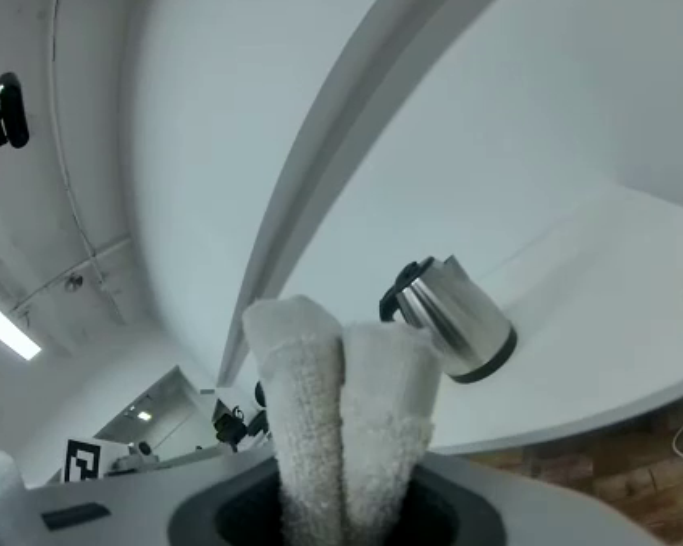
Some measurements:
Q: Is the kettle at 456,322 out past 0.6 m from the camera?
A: nope
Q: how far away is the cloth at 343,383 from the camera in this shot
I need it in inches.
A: about 2.8 in
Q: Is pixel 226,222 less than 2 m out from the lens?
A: yep
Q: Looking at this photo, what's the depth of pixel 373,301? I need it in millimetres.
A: about 1013 mm
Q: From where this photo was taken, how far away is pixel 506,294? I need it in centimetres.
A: about 51.7 cm
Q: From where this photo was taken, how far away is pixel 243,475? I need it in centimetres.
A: about 5.9 cm
